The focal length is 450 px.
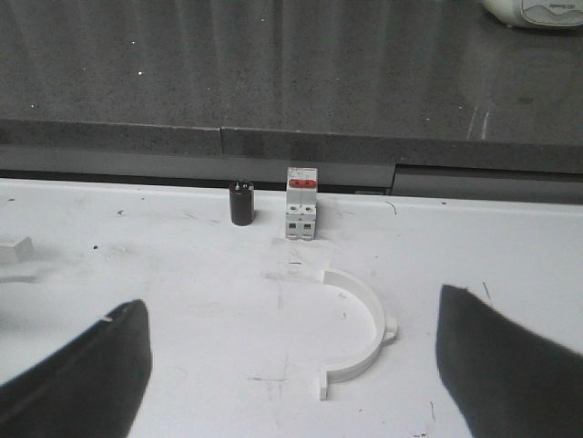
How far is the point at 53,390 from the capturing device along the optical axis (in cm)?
7.5

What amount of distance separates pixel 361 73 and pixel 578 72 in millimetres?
345

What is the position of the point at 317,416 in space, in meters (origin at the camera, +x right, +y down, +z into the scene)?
(0.024, 0.173, 0.377)

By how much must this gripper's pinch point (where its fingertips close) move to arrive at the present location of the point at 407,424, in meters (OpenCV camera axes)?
(0.095, 0.147, 0.258)

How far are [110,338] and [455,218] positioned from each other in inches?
21.59

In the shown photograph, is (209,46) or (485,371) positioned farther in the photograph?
(209,46)

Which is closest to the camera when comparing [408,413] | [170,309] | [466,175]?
[408,413]

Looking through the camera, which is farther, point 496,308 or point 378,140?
point 378,140

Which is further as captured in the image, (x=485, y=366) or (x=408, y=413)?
(x=408, y=413)

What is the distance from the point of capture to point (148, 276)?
19.34 inches

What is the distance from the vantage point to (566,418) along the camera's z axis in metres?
0.07

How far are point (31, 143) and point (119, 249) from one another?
0.20 metres

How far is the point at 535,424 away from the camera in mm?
76

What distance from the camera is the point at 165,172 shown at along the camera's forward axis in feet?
2.02

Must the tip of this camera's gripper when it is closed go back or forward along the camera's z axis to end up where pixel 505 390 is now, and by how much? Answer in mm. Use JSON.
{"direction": "back", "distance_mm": 30}

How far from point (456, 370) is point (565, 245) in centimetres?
52.9

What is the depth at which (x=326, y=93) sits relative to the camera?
2.084 feet

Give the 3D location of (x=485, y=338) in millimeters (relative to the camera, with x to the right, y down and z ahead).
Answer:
(40, 27, 93)

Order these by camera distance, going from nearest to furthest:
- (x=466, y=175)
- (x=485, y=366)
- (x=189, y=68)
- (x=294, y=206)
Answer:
(x=485, y=366) < (x=294, y=206) < (x=466, y=175) < (x=189, y=68)

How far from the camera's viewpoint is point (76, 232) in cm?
54.3

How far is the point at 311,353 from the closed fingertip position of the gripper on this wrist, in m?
0.33

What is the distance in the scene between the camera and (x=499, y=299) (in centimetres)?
48.0

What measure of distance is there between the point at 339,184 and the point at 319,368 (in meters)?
0.28

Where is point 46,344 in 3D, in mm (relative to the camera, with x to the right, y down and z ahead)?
(-226, 127, 423)

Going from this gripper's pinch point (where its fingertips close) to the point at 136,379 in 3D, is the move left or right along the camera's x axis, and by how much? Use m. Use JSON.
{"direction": "left", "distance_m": 0.039}

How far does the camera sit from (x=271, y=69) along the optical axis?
0.69 m

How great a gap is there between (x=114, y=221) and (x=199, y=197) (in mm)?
110
